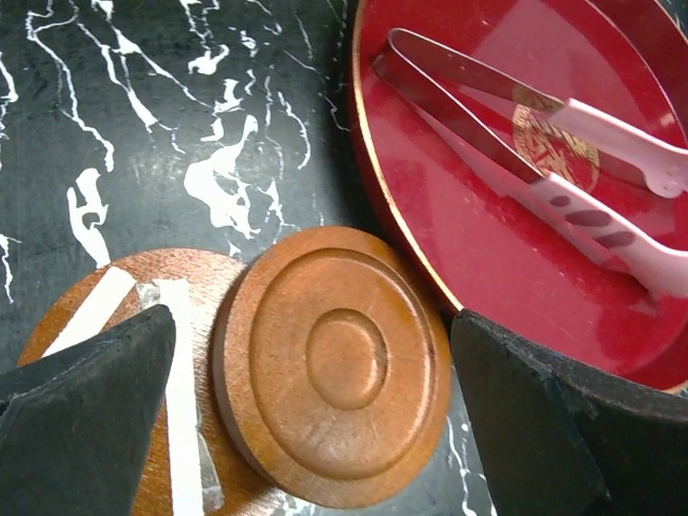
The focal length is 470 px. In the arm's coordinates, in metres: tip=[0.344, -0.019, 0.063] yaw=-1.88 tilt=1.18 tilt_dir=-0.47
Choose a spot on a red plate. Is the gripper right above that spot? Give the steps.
Red plate: at (601, 51)
Spot straight below the gripper: (285, 328)
Offset right in the picture ≈ 0.237 m
Offset up in the picture ≈ 0.213 m
Picture right, in the arm's axes = (cos(yaw), sin(yaw)) = (cos(-1.88), sin(-1.88)) = (-0.304, -0.953)
Picture up, in the arm's axes = (-sin(yaw), cos(yaw)) = (0.953, -0.304)
Move = offset right × picture right + offset up × picture up = 0.237 × (-0.304, -0.953) + 0.213 × (0.953, -0.304) = (0.131, -0.291) m
Goal = tip + move = (0.344, -0.019) + (0.131, -0.291) = (0.475, -0.310) m
Length of the move = √(0.131² + (-0.291)²) = 0.319 m
Lined up (within 0.02 m)? 0.319 ≥ 0.02, so no
